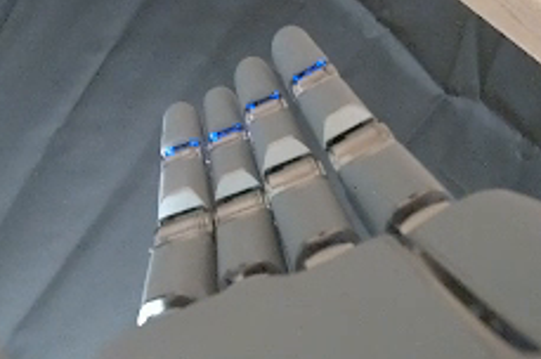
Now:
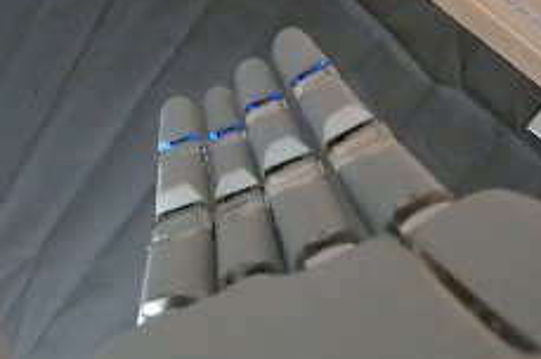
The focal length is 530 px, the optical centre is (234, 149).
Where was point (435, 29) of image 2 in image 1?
[447, 23]
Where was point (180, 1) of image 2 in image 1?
out of view
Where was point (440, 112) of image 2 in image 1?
[454, 130]
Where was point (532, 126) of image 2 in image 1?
out of view
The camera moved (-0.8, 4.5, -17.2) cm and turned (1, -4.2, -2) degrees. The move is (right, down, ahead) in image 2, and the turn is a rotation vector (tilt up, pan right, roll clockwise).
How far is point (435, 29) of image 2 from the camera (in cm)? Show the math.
Match in image 1: (447, 23)
Lens distortion: small, but non-square pixels can throw off triangulation
Depth ≈ 66.8 cm
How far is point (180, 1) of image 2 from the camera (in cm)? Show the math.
Match in image 1: out of view, so can't triangulate
Depth ≈ 71.9 cm
